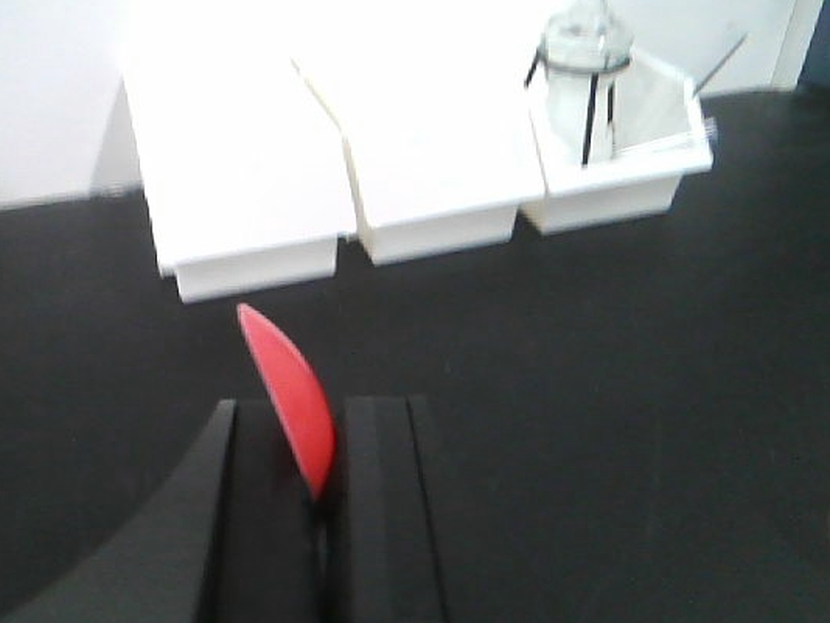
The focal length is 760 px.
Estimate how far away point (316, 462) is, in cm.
10.2
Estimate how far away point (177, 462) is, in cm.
46.7
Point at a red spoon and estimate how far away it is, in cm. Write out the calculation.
Position in the image: (292, 384)
Edges: (263, 315), (329, 471)
Size in pixels = √((329 − 263)² + (471 − 315)²) = 169 px
Real size ≈ 2.4 cm
Distance from the camera = focal length × real size / size in pixels = 760 × 2.4 / 169 = 10.8 cm
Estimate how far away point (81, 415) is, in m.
0.50
